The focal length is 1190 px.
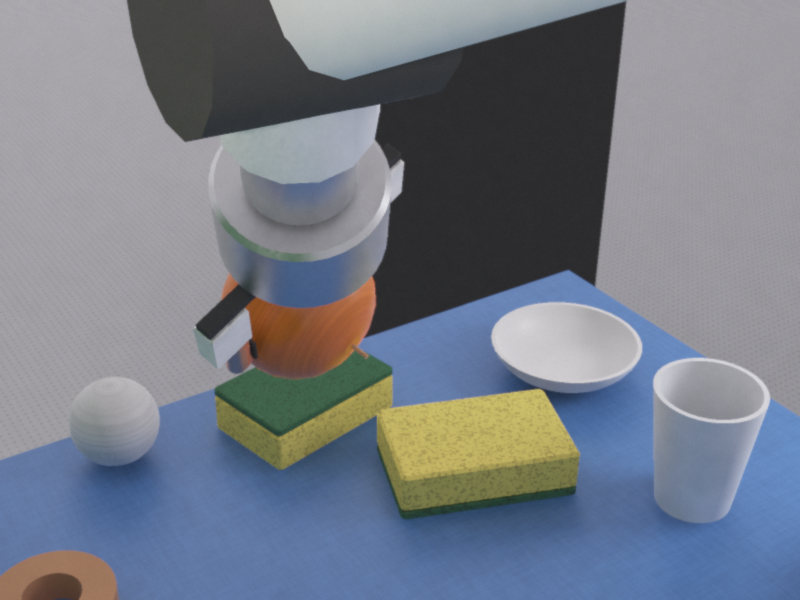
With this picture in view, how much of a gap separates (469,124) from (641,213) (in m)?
1.203

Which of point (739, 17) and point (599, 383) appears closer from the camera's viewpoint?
point (599, 383)

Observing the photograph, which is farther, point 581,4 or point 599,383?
point 599,383

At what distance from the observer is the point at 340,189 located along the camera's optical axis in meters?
0.493

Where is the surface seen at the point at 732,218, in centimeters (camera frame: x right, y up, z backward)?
(90.2, 22.1, -321.6)

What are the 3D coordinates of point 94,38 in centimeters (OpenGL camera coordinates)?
(-115.1, 98.6, -446.8)

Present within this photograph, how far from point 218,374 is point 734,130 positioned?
2016mm

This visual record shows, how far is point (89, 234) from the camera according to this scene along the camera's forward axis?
309.1cm

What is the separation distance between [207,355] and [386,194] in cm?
12.0

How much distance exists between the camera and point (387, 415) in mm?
762

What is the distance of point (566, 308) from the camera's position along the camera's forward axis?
0.899 m

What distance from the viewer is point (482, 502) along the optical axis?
73.1 cm

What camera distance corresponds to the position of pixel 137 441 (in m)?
0.742

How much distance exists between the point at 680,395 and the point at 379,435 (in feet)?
0.630

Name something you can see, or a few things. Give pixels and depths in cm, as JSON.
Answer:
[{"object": "cup", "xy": [700, 445], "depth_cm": 68.7}, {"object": "bowl", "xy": [566, 346], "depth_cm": 88.8}]

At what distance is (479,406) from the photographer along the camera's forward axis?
0.771m

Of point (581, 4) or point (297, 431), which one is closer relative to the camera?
point (581, 4)

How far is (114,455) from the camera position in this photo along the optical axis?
0.740 meters
